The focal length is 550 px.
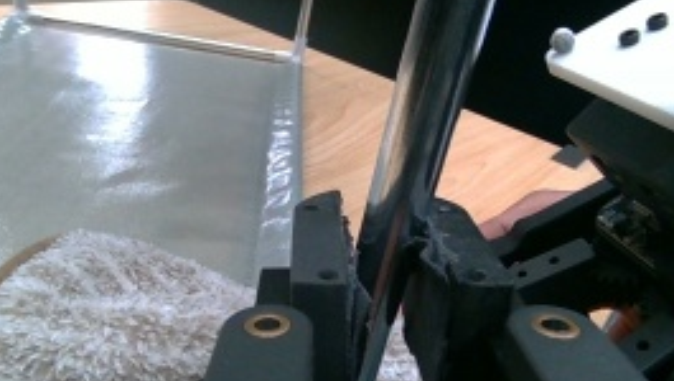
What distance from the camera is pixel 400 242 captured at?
9.2 cm

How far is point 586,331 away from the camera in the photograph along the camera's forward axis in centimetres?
7.2

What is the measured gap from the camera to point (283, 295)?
8.9 cm

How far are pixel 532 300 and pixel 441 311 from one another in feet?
0.30

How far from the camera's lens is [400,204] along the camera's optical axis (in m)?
0.09

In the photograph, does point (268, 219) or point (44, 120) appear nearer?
point (268, 219)

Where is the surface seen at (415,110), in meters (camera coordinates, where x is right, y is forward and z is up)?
(0.012, 0.085, 0.012)

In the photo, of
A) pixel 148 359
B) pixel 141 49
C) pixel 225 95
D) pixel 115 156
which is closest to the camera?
pixel 148 359

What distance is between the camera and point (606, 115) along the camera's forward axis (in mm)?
135

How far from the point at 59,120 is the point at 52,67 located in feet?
0.34

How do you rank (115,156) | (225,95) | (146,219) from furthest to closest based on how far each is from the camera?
(225,95) → (115,156) → (146,219)

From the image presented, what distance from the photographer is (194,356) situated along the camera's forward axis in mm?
150

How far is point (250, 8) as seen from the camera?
1412 mm

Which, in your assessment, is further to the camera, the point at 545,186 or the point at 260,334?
the point at 545,186

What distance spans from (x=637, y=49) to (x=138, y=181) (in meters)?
0.26

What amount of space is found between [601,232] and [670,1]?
6.2cm

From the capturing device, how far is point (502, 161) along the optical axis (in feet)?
1.42

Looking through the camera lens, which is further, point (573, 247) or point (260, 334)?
point (573, 247)

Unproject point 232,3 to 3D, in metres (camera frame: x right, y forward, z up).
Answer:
(-0.266, 1.435, 0.473)

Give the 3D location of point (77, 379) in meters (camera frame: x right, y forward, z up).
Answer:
(-0.068, 0.139, -0.050)

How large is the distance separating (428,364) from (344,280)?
0.77 inches

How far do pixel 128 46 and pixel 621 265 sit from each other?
0.48 metres

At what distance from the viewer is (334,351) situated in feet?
0.26
